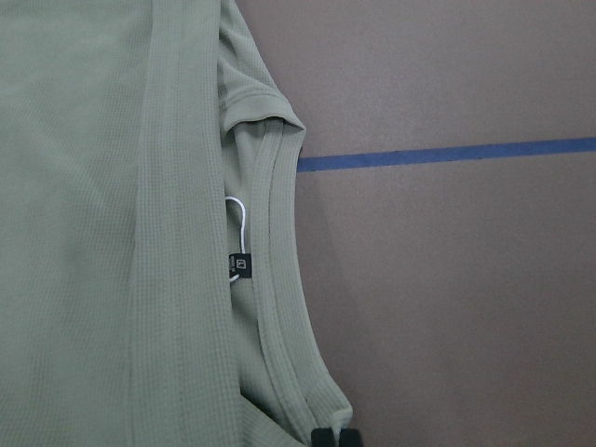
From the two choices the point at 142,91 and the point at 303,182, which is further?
the point at 142,91

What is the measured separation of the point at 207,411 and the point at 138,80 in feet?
0.704

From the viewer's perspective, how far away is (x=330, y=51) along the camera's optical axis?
0.302m

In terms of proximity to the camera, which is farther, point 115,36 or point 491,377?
point 115,36

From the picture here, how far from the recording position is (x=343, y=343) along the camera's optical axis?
216 mm

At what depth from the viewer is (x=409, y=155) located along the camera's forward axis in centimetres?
26.4

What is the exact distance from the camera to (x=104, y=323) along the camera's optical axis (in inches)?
8.62

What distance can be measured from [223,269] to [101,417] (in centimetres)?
8.7

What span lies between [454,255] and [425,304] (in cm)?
3.4

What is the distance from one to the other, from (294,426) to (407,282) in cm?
9.3

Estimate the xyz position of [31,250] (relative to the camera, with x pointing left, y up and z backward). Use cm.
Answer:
(14.7, -1.5, -23.6)

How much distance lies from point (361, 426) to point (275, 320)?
2.50 inches

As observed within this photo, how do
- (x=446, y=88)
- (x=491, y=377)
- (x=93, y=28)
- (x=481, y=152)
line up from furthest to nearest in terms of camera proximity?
1. (x=93, y=28)
2. (x=446, y=88)
3. (x=481, y=152)
4. (x=491, y=377)

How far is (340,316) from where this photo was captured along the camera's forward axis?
0.729 ft

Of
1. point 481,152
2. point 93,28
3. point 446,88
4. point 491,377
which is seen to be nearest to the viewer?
point 491,377

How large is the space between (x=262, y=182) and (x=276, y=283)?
2.46 inches

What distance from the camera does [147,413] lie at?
0.188 meters

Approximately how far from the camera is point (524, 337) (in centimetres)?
21.7

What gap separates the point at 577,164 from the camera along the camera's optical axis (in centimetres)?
26.3

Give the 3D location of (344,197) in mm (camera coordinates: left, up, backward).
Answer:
(-26, 14, -251)

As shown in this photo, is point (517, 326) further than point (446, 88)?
No

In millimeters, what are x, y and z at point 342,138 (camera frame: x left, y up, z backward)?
(-27, 52, -268)

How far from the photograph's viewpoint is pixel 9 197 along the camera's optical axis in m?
0.250
